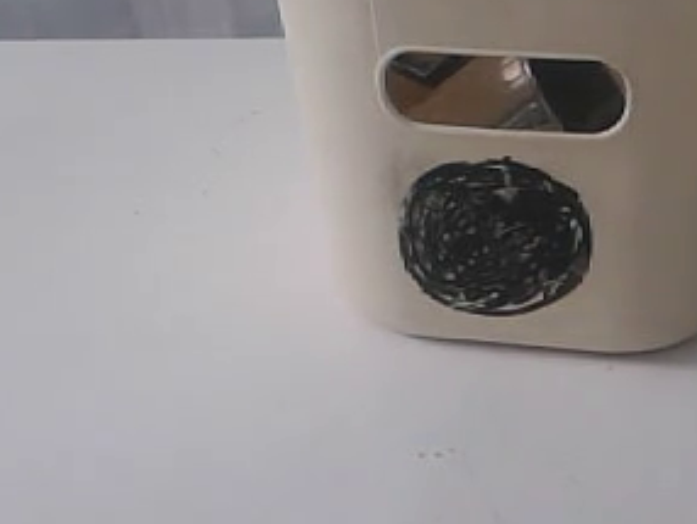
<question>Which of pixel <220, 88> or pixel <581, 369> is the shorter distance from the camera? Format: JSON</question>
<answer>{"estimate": "pixel <581, 369>"}</answer>
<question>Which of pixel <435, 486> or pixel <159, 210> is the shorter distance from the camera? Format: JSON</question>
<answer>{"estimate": "pixel <435, 486>"}</answer>
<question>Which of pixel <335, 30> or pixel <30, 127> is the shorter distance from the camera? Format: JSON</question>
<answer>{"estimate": "pixel <335, 30>"}</answer>
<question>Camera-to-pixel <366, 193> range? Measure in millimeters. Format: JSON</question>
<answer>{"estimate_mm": 412}</answer>
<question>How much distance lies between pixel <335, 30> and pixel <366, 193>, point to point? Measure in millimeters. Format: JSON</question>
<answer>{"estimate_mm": 61}</answer>
